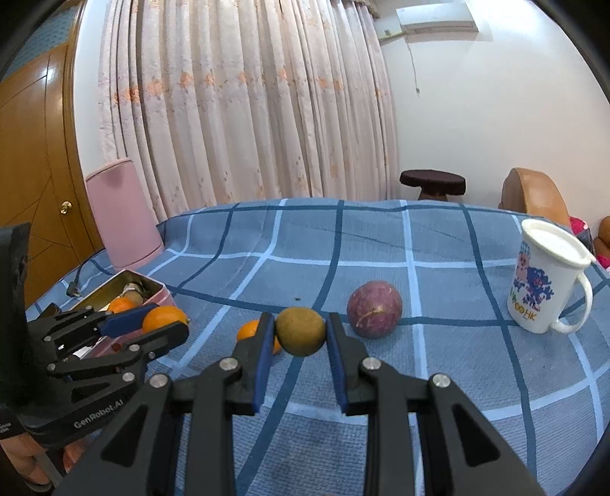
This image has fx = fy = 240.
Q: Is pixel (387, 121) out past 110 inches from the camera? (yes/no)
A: no
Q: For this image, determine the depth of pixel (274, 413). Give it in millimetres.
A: That's 147 millimetres.
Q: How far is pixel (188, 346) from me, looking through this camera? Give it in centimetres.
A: That's 21.3 centimetres.
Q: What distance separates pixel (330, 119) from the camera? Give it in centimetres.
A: I'd estimate 148.2 centimetres.
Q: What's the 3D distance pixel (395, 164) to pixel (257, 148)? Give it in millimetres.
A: My estimate is 1610 millimetres.
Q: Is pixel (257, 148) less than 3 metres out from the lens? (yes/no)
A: yes
